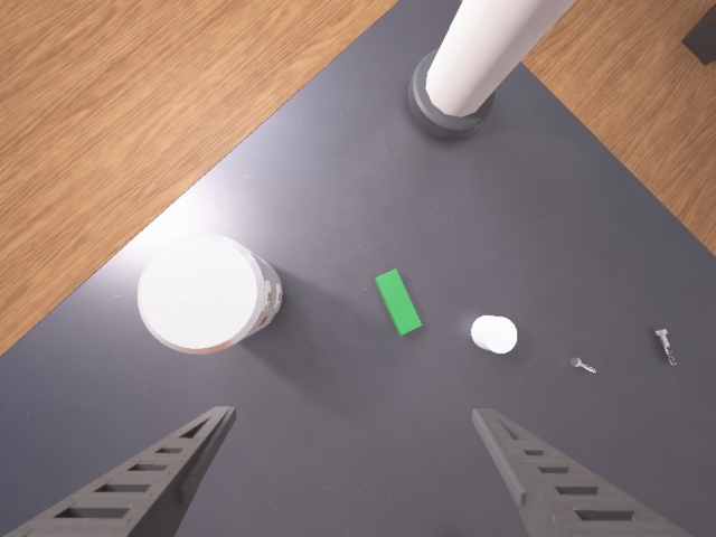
please estimate depth for the can at [207, 293]
In cm, please. Roughly is fine. Leave out the unit. Answer: 19
Distance from camera: which is greater, the spot at [256, 271] or the cap at [495, 333]? Answer: cap at [495, 333]
Check: the block at [397, 302] nearer than 63 centimeters to camera? Yes or no? Answer: Yes
Report the depth value at the bolt at [577, 364]. In cm, please. Roughly is fine. Leave out the unit. Answer: 33
Ranking the spot at [602, 312] and the spot at [192, 225] by distance from the camera, which comes out farther? Answer: spot at [602, 312]
Find the distance between the spot at [423, 37] and the camera. In cm, please. Roughly is fine. Leave out the unit. Answer: 35
Roughly how far is the can at [207, 293] from the cap at [495, 333] in the actual scene in cm? Roughly is fine. Leave out the unit. Answer: 25
